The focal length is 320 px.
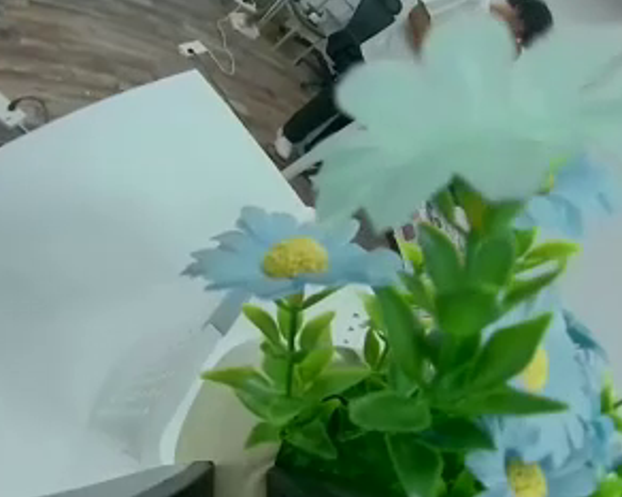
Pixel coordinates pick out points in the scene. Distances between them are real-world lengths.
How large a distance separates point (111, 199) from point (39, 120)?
41.33 inches

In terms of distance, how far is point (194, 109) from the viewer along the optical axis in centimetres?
54.1

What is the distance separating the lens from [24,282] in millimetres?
242

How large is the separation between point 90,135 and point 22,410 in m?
0.350

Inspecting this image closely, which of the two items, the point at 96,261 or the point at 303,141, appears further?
the point at 303,141

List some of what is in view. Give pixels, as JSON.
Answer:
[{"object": "flowers", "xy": [469, 348]}]

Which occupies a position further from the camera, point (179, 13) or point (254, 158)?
point (179, 13)

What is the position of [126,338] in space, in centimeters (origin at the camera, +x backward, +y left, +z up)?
(-30.9, 20.4, -9.7)

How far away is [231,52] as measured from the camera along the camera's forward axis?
2.181 metres

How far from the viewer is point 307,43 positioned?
10.480 ft

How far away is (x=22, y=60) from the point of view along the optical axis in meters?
0.942

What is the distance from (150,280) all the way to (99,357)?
115 millimetres

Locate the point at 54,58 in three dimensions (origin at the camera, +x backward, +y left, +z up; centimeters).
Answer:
(-106.8, 107.3, 90.4)

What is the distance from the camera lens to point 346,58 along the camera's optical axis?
2.909m

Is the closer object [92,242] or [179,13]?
[92,242]

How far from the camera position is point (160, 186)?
0.422m

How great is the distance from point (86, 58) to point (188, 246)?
147.6 cm

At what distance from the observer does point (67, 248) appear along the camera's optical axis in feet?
0.955
